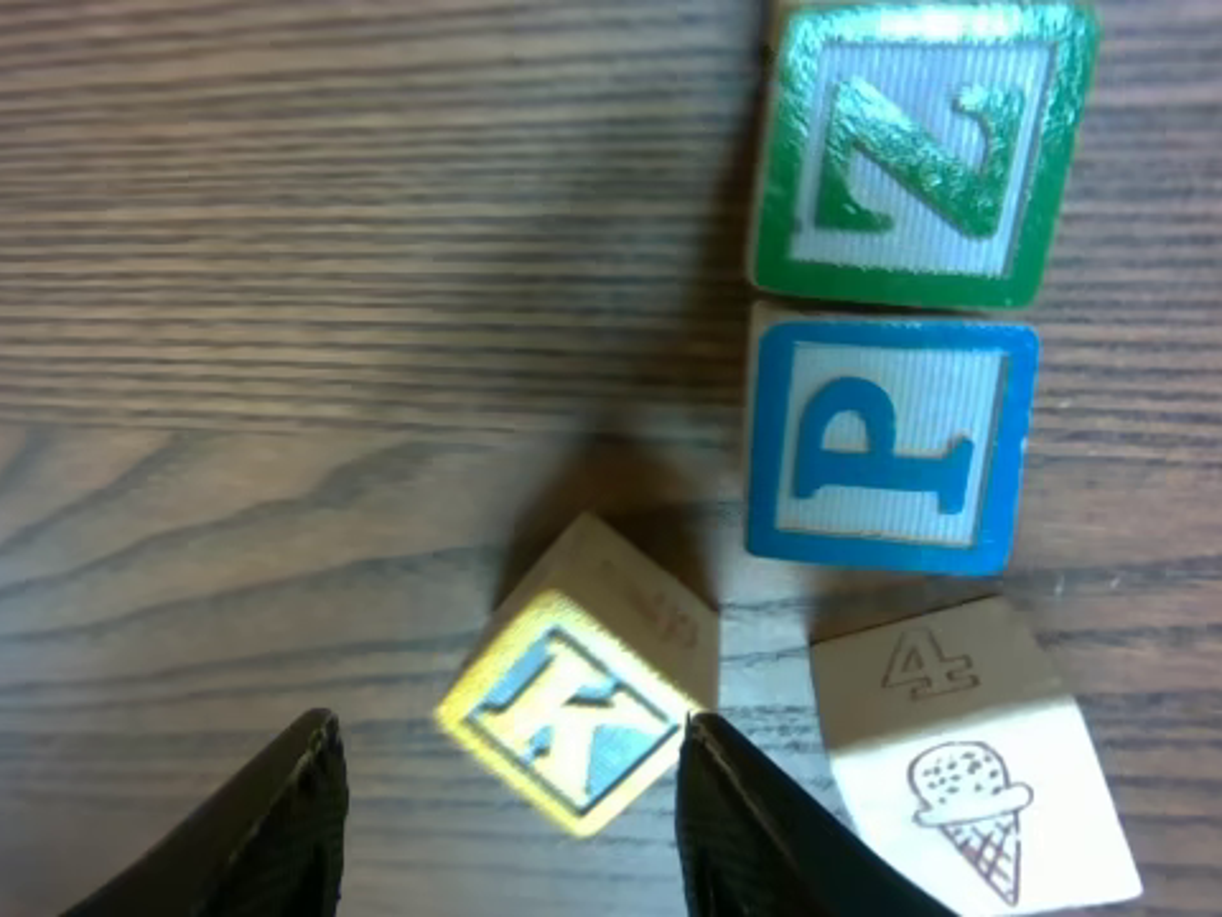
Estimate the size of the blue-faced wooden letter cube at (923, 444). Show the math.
Physical size ≈ 3.0 cm
Edge pixels: (751, 432), (1022, 452)
Apparent size = √((1022 - 751)² + (452 - 432)²) = 272 px
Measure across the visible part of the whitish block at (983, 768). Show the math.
Physical size ≈ 3.0 cm
Edge pixels: (852, 812), (1089, 733)
Apparent size = √((1089 - 852)² + (812 - 733)²) = 250 px
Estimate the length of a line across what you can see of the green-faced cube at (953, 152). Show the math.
Physical size ≈ 3.0 cm
Edge pixels: (770, 131), (1068, 166)
Apparent size = √((1068 - 770)² + (166 - 131)²) = 300 px
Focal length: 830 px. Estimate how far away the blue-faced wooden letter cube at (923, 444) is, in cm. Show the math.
Distance = focal length × physical size / apparent size = 830 × 3.0 / 272 = 9.2 cm
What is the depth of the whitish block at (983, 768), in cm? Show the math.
Distance = focal length × physical size / apparent size = 830 × 3.0 / 250 = 10.0 cm
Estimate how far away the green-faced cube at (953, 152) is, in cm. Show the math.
Distance = focal length × physical size / apparent size = 830 × 3.0 / 300 = 8.3 cm
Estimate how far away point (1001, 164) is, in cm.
8.5
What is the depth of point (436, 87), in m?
0.127
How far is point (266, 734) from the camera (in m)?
0.170
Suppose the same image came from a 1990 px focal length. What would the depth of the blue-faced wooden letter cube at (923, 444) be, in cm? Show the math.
Distance = focal length × physical size / apparent size = 1990 × 3.0 / 272 = 21.9 cm
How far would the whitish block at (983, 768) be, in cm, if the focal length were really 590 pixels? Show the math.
Distance = focal length × physical size / apparent size = 590 × 3.0 / 250 = 7.1 cm
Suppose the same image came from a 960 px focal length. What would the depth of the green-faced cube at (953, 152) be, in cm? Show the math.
Distance = focal length × physical size / apparent size = 960 × 3.0 / 300 = 9.6 cm
